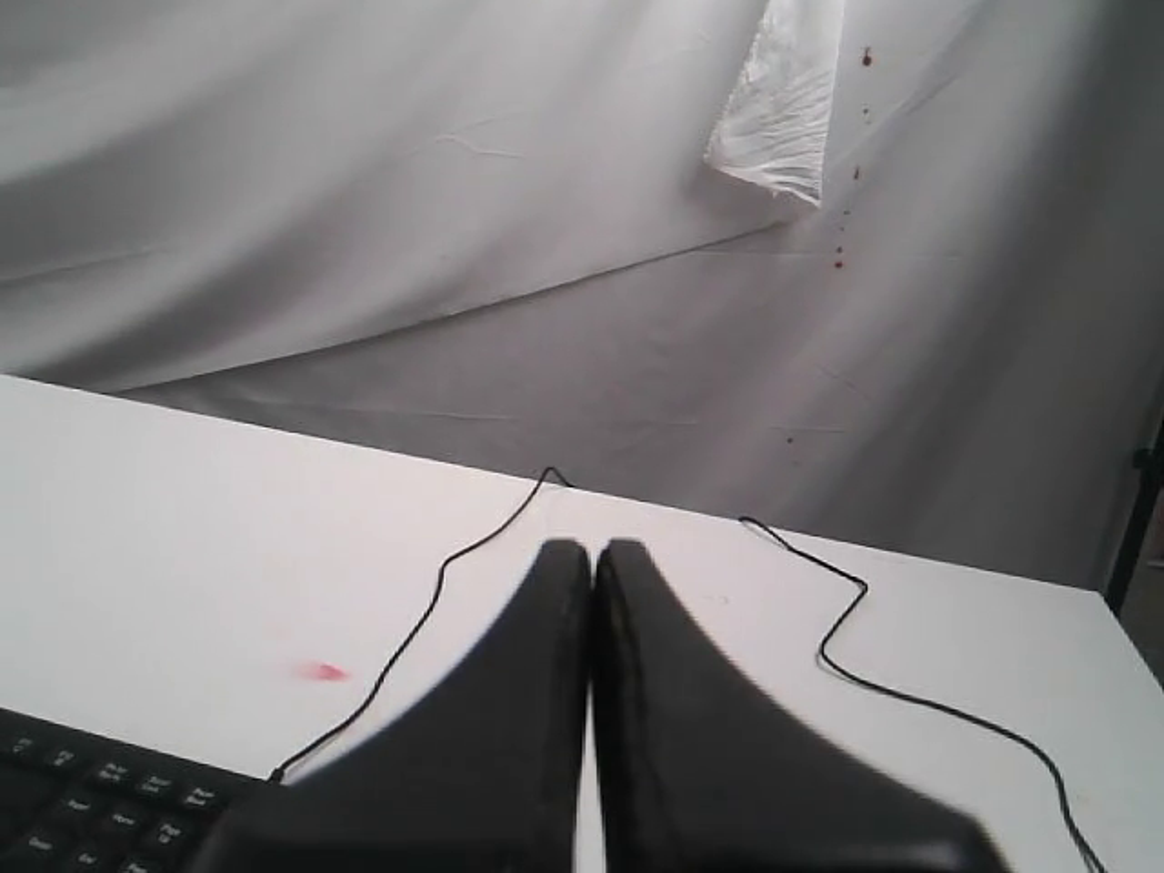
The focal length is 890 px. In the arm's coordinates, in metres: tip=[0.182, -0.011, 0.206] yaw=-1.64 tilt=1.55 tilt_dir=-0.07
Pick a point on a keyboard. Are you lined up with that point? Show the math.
Keyboard: at (91, 804)
Where the gripper would land if lowered straight down: below the image
Error right in the image ≈ -0.161 m
Error up in the image ≈ 0.164 m
Image right, in the arm's axes = (cos(yaw), sin(yaw)) = (cos(-1.64), sin(-1.64)) = (-0.069, -0.998)
Image up, in the arm's axes = (-sin(yaw), cos(yaw)) = (0.998, -0.069)
Move = error right × image right + error up × image up = -0.161 × (-0.069, -0.998) + 0.164 × (0.998, -0.069) = (0.175, 0.149) m
New position = tip + move = (0.182, -0.011) + (0.175, 0.149) = (0.357, 0.138) m
Length of the move = √(0.175² + 0.149²) = 0.230 m
Lined up (within 0.02 m)? 0.230 ≥ 0.02, so no
